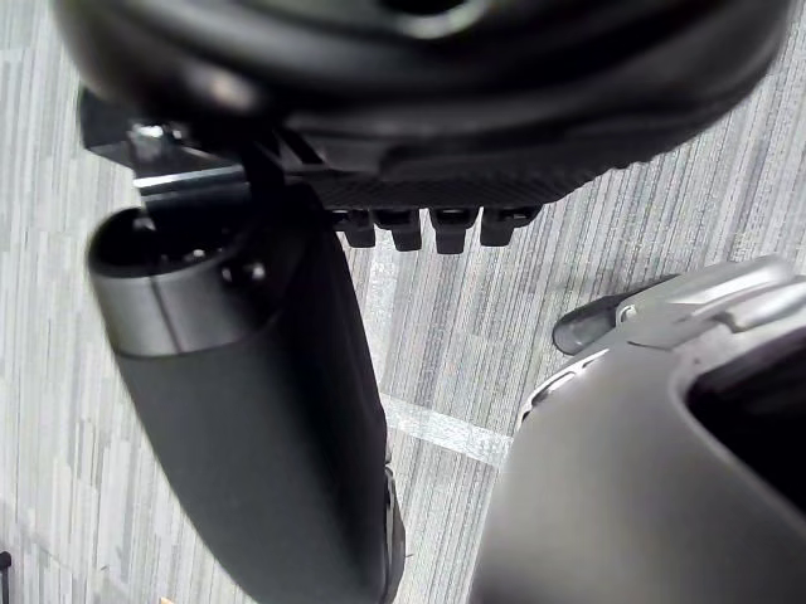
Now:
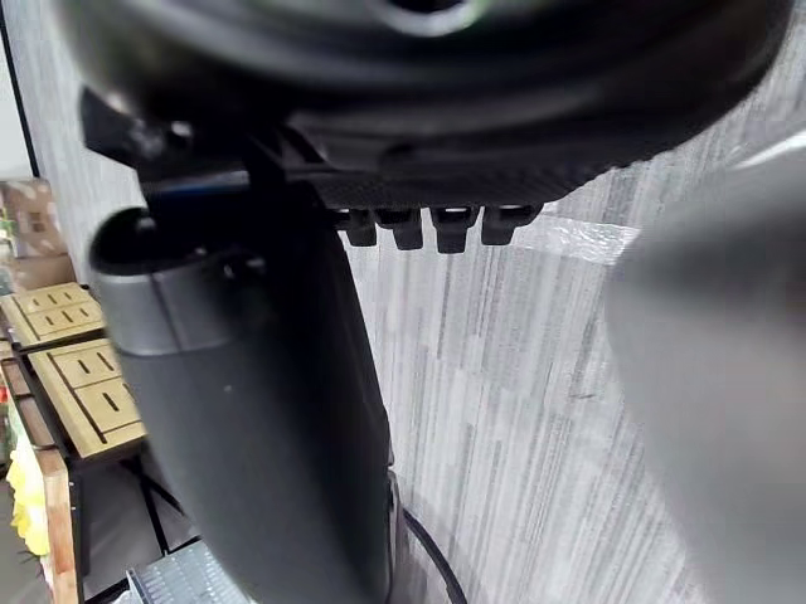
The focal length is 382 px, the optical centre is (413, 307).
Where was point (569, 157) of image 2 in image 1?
on the gripper
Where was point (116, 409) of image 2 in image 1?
out of view
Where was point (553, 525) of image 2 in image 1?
out of view
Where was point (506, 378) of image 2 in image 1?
hidden
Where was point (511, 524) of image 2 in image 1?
out of view
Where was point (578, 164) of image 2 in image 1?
on the gripper
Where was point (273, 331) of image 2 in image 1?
on the gripper
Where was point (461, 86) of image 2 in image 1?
on the gripper
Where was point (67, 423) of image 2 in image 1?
out of view
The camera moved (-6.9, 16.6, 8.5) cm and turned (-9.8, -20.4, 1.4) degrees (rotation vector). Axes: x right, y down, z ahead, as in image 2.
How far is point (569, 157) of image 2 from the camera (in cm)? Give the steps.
Same point in image 1: it moves with the camera, so can't triangulate
Depth by eye ≈ 5.7 cm
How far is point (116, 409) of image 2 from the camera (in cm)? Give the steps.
Same point in image 1: out of view, so can't triangulate
Depth by eye ≈ 147.8 cm
